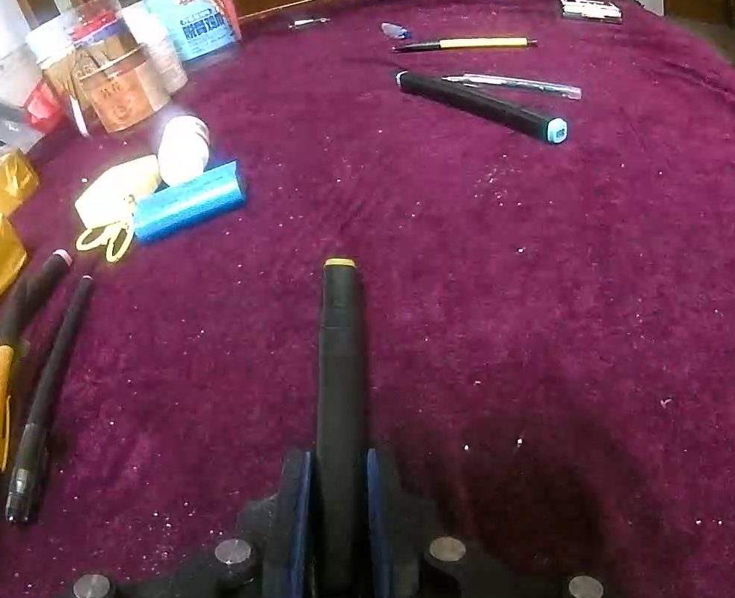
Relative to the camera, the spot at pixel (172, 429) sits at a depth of 14.7 centimetres.
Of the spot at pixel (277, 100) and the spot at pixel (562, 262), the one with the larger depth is the spot at pixel (277, 100).
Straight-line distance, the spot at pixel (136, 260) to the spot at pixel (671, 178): 29.0 centimetres.
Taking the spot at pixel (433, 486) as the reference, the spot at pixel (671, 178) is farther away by 7.9 centimetres.
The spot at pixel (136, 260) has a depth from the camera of 23.0 centimetres.
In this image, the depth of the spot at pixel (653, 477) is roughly 10.4 centimetres.
